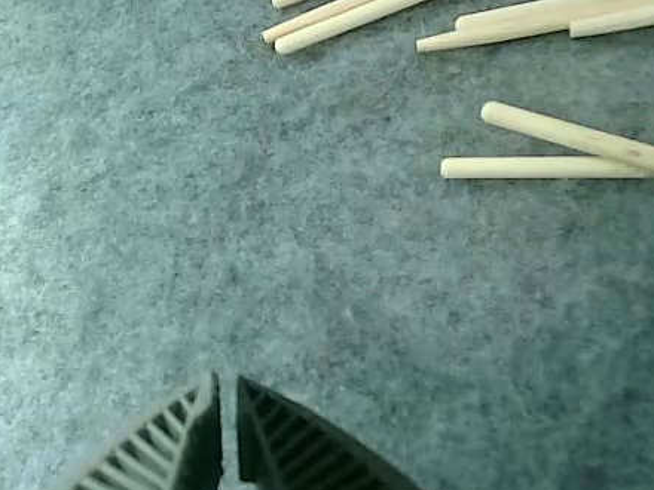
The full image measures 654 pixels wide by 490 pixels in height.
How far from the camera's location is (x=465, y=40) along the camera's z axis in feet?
0.65

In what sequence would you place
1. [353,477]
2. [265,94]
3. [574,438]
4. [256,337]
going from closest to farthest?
[353,477]
[574,438]
[256,337]
[265,94]

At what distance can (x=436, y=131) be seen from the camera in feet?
0.62

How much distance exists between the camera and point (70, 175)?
0.21 metres

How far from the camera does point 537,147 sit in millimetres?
179

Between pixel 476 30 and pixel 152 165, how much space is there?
4.09 inches

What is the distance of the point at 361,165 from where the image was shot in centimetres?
19.0

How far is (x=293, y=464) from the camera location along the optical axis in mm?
99

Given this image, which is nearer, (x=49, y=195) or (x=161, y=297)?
(x=161, y=297)

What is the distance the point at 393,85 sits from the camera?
7.85 inches

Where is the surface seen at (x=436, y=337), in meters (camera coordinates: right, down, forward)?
(0.026, 0.023, 0.163)

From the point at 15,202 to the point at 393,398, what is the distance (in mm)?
140

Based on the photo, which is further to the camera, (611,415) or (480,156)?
(480,156)

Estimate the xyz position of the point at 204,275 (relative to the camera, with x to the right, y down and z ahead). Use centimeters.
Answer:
(-3.4, 0.9, 18.7)

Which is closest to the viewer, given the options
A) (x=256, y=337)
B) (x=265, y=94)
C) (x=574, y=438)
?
(x=574, y=438)

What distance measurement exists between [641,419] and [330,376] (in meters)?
0.07

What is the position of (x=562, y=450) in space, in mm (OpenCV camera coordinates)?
(51, 44, 146)

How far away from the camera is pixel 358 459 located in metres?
0.10

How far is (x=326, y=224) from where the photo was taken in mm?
184

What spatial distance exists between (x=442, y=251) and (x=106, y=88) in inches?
5.17

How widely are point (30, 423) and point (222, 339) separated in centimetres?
5.9

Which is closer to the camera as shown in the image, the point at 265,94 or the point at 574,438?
the point at 574,438

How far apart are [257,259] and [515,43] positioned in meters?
0.09
